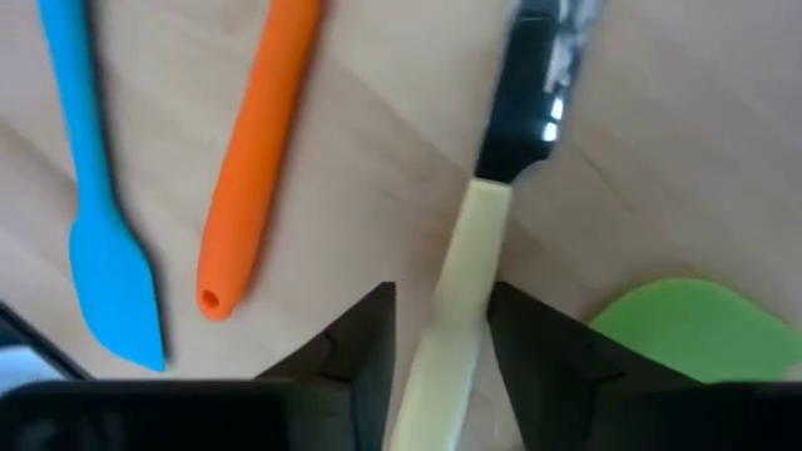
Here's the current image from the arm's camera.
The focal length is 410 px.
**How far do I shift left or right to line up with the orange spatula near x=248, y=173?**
5cm left

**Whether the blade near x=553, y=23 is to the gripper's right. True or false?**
True

